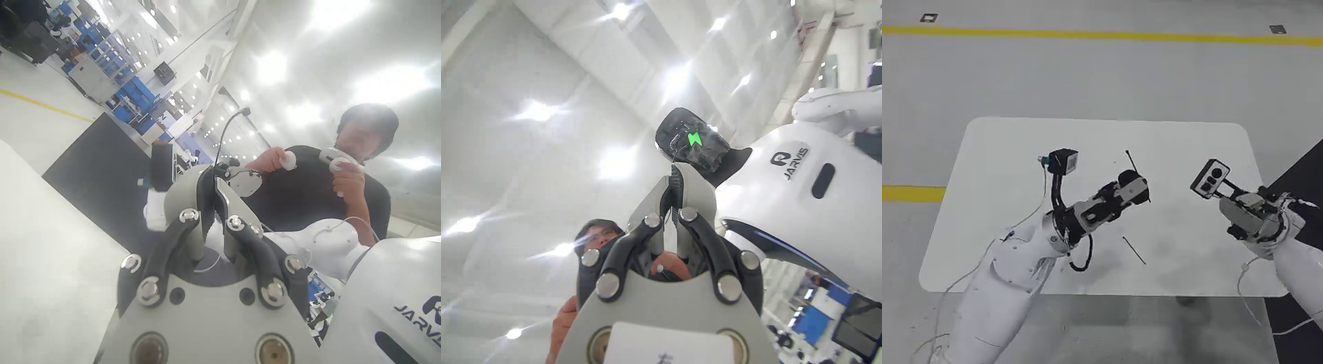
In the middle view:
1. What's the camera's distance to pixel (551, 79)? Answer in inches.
That's 108in.
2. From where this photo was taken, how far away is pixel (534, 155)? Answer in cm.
I'd estimate 289cm.
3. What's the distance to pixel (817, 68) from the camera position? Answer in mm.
The depth is 4277mm.
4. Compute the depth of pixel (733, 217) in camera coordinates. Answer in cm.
Pixel (733, 217) sits about 36cm away.
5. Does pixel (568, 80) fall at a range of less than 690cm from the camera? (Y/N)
Y
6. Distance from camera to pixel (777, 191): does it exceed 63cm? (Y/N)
N
